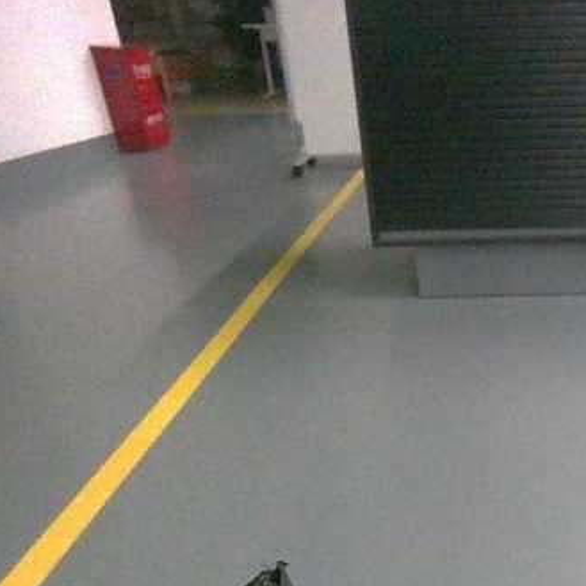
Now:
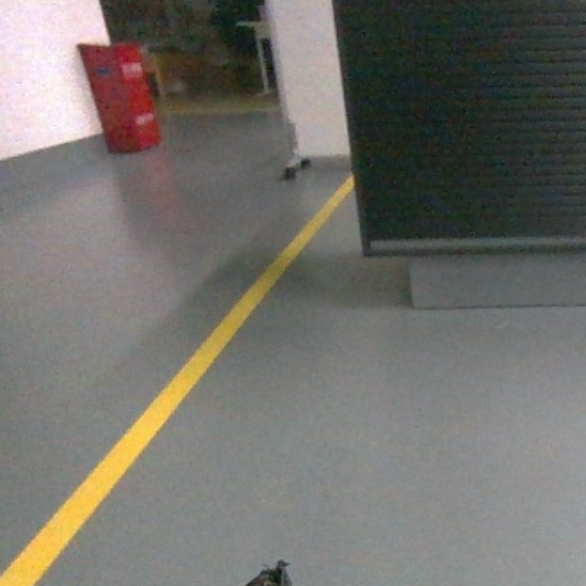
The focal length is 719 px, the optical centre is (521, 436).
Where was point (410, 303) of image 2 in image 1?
[417, 292]
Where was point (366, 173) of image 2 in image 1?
[375, 166]
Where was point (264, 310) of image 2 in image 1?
[275, 301]
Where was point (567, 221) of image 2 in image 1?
[566, 214]
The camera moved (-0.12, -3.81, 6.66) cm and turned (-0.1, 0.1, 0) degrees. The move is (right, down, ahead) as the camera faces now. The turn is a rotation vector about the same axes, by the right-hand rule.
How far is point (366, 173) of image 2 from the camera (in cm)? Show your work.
In image 1: (375, 166)
Lens distortion: small
With the camera's turn undone = (375, 166) rotated by (0.1, -0.1, 0) degrees = (374, 164)
Disparity in y = 164 - 173 = -9 px, too small to triangulate
Depth ~ 150.0 cm
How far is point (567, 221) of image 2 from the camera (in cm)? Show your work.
In image 1: (566, 214)
Lens distortion: small
With the camera's turn undone = (566, 214) rotated by (0.1, -0.1, 0) degrees = (565, 213)
Disparity in y = 213 - 221 = -8 px, too small to triangulate
Depth ~ 155.3 cm
